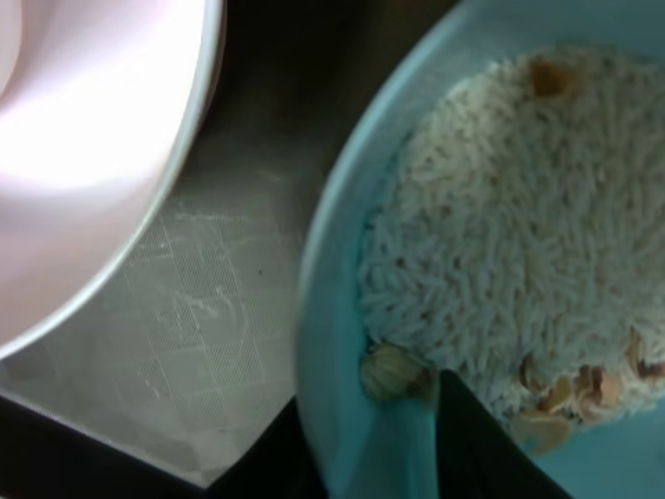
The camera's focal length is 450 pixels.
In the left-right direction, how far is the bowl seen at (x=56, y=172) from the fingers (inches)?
2.7 in to the left

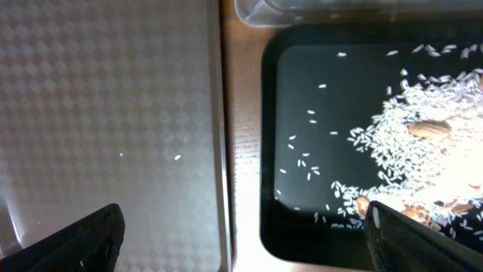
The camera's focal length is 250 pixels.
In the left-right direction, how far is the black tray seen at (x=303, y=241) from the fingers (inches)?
2.3 in to the right

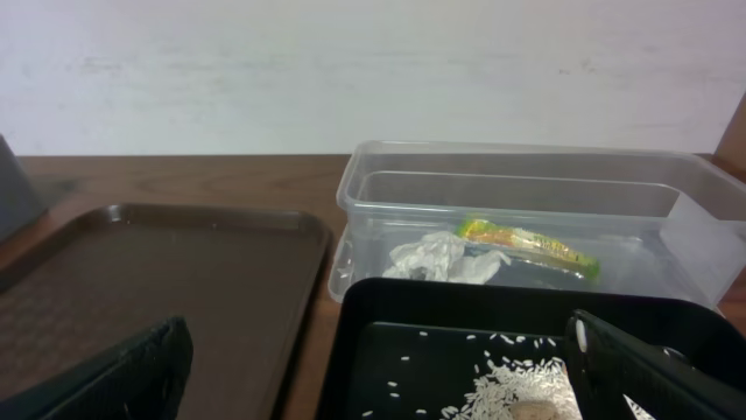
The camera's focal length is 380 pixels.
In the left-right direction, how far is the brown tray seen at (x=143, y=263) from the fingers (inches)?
9.0 in to the left

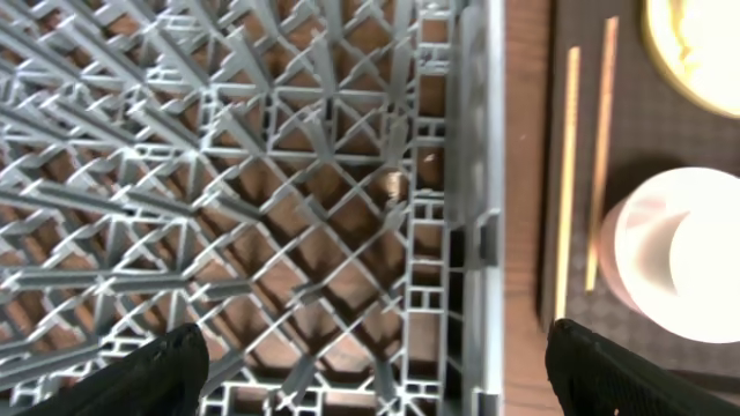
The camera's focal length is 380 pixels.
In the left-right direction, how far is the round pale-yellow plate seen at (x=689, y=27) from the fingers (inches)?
10.8 in to the right

